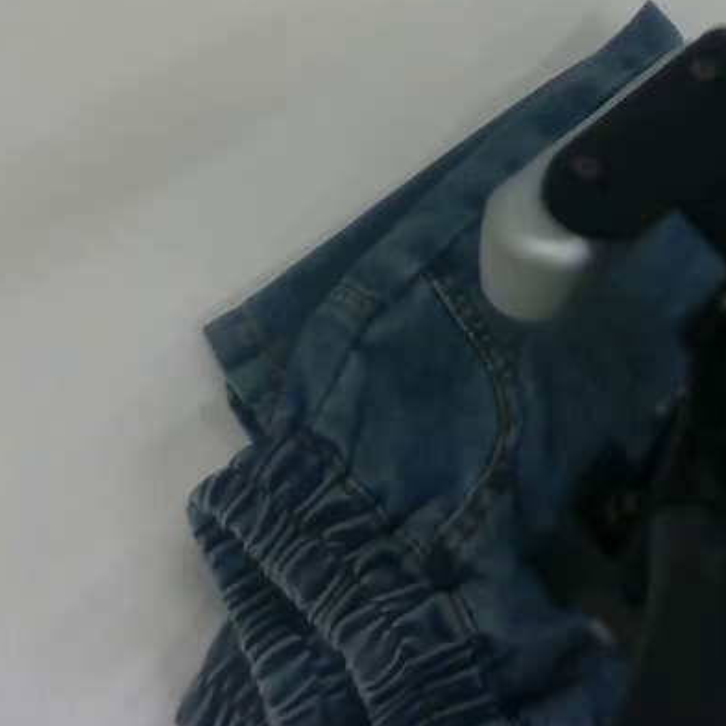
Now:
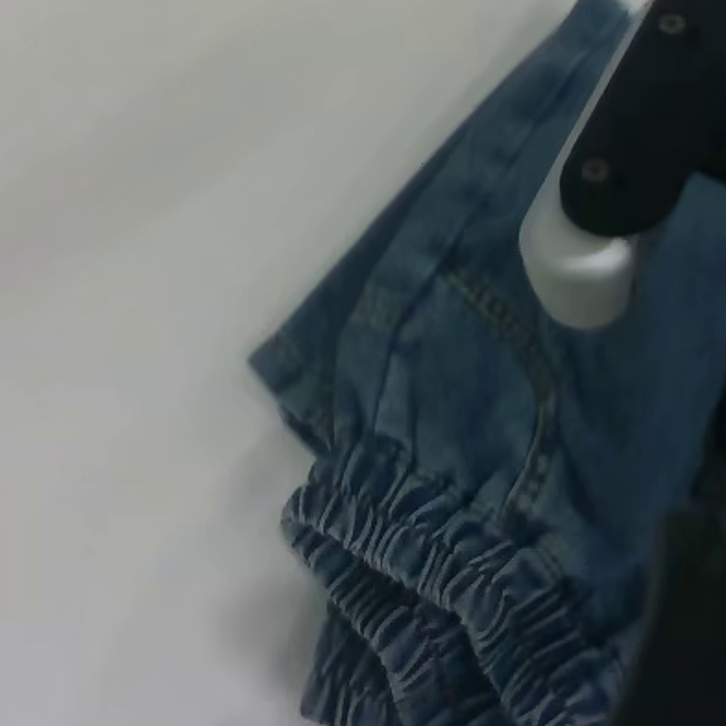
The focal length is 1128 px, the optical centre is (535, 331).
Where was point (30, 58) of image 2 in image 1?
[58, 21]
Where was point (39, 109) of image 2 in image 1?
[66, 78]
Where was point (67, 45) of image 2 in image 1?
[99, 10]
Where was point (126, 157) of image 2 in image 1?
[157, 136]
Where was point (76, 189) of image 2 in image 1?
[101, 167]
